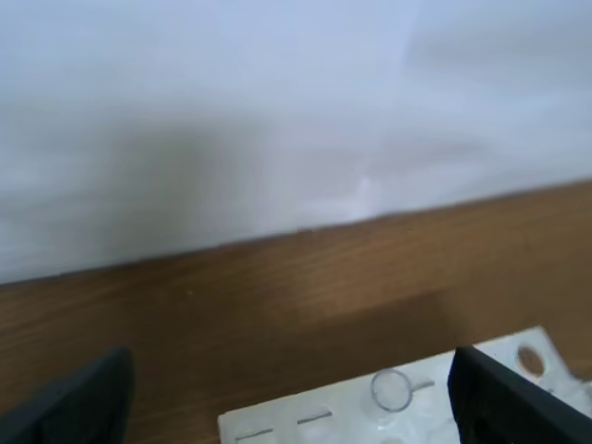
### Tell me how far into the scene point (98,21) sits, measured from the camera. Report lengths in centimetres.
about 17.4 centimetres

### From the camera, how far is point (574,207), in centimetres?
about 38.8 centimetres

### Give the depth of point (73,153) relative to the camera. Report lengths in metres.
about 0.228 metres

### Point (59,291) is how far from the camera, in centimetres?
about 31.5 centimetres

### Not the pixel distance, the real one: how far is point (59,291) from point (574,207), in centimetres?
about 46.8 centimetres

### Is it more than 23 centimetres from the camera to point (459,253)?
yes

